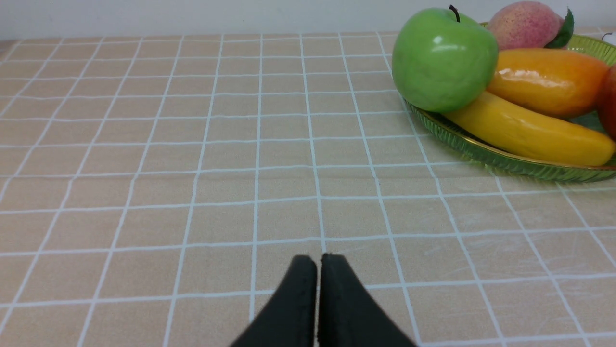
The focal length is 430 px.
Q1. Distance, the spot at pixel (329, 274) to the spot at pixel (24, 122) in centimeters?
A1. around 40.0 centimeters

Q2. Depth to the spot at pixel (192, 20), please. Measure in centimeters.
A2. around 53.2 centimeters

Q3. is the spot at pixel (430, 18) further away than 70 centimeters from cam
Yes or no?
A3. no

